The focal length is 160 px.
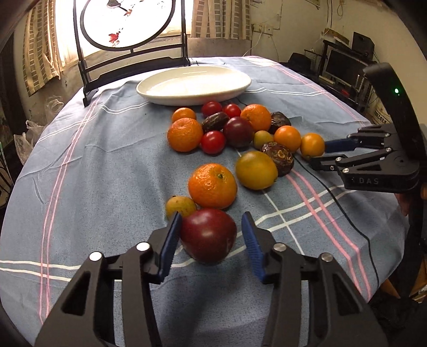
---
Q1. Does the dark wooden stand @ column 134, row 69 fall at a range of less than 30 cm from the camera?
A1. No.

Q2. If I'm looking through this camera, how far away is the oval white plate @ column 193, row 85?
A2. Estimated at 34.8 cm.

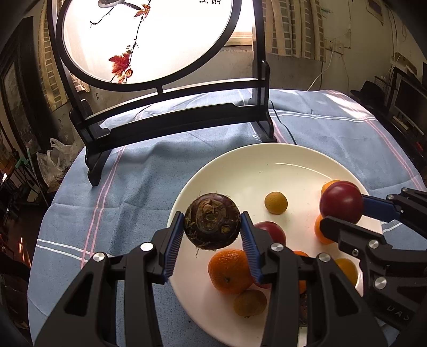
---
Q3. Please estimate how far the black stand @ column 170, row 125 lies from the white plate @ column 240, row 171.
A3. I get 15.1 cm.

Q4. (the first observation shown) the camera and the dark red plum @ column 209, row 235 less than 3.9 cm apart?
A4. No.

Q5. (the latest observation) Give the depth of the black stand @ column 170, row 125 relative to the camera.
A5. I'd say 27.8 cm.

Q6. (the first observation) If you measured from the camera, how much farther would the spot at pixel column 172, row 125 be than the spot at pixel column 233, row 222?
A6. Approximately 7.9 cm.

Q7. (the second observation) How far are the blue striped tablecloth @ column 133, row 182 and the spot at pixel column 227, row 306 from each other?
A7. Looks like 21.5 cm.

